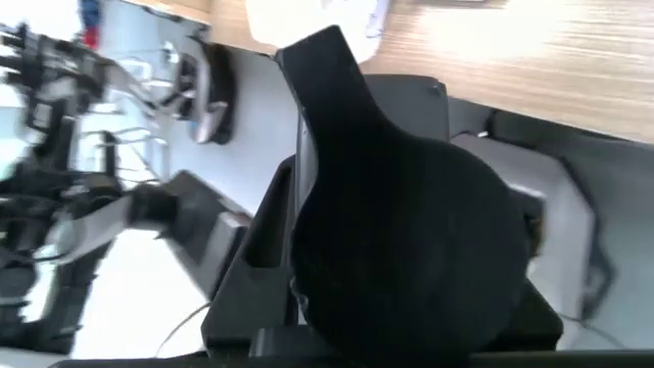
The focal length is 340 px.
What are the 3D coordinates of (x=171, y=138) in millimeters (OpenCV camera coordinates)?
(-1304, -369, 2791)

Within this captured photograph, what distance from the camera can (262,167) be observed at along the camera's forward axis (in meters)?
1.912

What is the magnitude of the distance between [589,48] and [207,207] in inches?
22.36

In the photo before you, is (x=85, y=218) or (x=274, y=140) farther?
(x=274, y=140)

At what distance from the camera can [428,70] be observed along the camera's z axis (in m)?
0.412

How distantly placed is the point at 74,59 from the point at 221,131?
2.770 ft

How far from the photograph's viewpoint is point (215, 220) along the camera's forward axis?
585 mm

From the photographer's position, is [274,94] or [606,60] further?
[274,94]

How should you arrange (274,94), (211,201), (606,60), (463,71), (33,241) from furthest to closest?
1. (274,94)
2. (211,201)
3. (33,241)
4. (463,71)
5. (606,60)

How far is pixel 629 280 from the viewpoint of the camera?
0.860 m

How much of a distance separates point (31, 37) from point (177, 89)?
0.745m

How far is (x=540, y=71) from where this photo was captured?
1.082 ft

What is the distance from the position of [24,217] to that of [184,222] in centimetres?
22.1

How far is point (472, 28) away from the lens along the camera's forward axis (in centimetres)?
37.1

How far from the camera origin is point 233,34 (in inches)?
28.96

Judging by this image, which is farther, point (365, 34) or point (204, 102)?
point (204, 102)

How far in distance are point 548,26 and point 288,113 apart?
4.926ft

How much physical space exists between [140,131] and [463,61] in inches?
130.04

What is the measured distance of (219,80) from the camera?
1.981 metres

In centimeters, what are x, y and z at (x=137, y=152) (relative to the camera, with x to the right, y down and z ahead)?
(-184.0, -29.0, 323.4)

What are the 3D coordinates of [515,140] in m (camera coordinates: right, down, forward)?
(0.577, -0.129, 1.026)

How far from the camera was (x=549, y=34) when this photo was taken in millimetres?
322

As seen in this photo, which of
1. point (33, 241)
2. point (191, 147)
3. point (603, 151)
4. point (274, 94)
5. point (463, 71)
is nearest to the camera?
point (463, 71)
